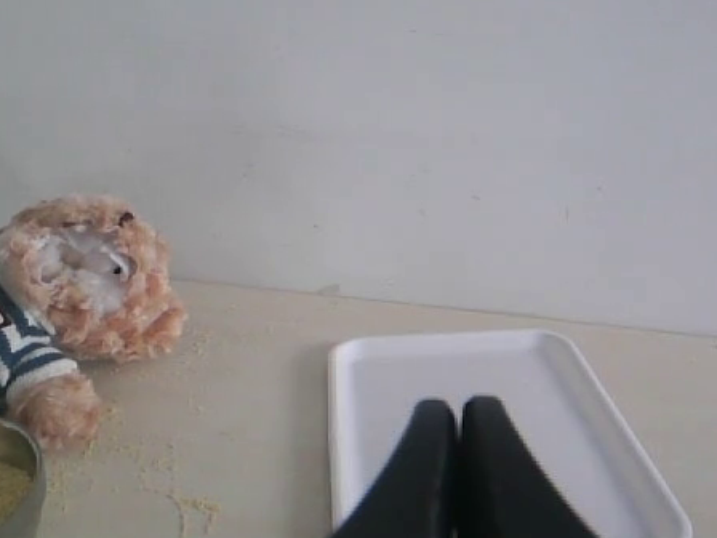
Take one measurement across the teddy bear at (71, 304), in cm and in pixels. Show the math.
True size ~ 17.8 cm
Edge pixels: (71, 196), (71, 445)
Size in the image = 445 - 196 = 249 px
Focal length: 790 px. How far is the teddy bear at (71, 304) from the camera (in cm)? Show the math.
Depth = focal length * true size / size in the image = 790 * 17.8 / 249 = 56.5 cm
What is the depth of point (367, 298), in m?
0.727
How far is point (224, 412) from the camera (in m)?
0.547
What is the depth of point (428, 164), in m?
0.664
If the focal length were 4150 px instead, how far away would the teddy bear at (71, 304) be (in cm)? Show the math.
Depth = focal length * true size / size in the image = 4150 * 17.8 / 249 = 296.7 cm
